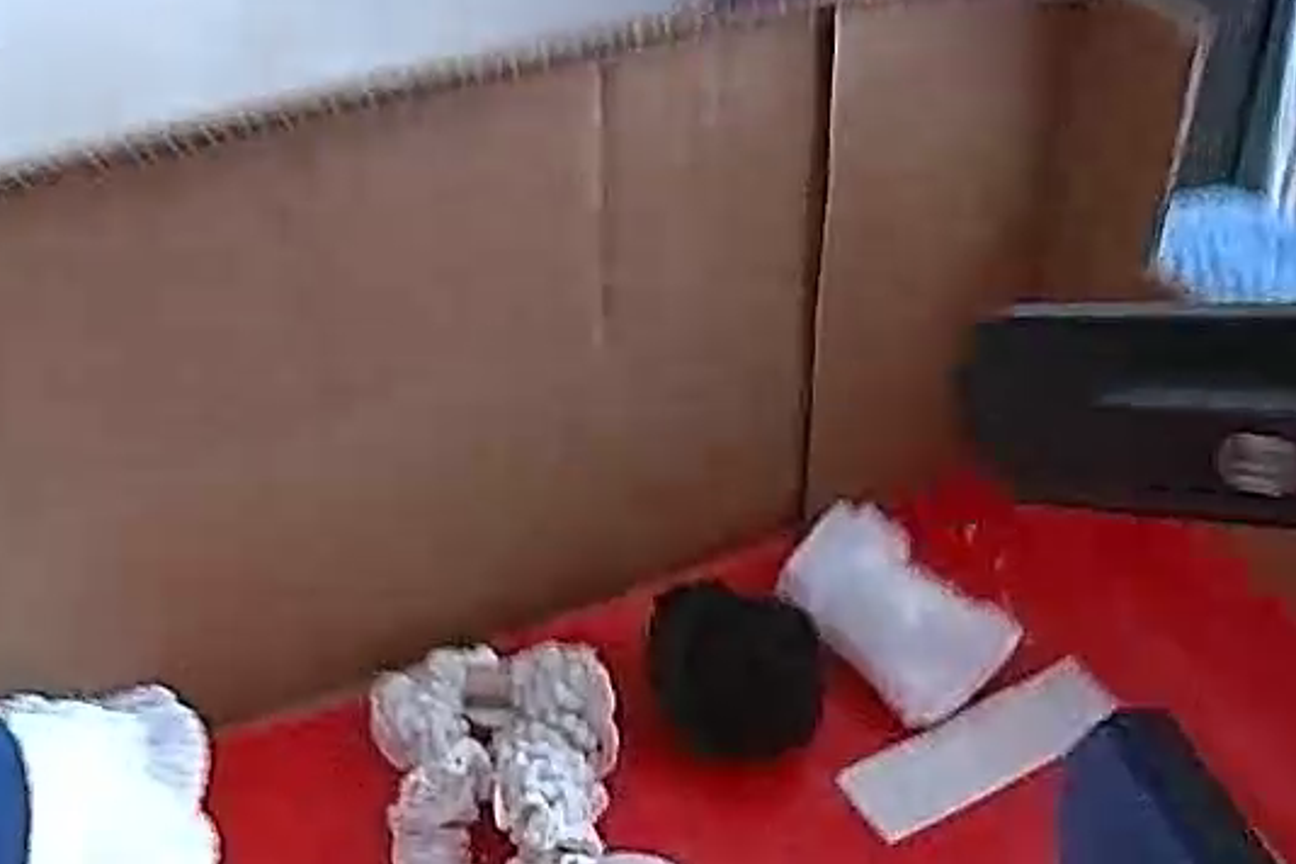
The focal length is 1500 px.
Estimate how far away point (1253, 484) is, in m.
0.11
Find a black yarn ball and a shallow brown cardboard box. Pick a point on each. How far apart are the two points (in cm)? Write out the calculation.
Black yarn ball: pixel (731, 661), depth ≈ 29.8 cm
Shallow brown cardboard box: pixel (273, 408), depth ≈ 27.4 cm
Gap across the image ≈ 10.3 cm
Depth gap = 29.8 − 27.4 = 2.4 cm
Total distance = √(gap across the image² + depth gap²) = √(10.3² + 2.4²) = 10.6 cm
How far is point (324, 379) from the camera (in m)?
0.28
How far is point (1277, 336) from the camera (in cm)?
11.5
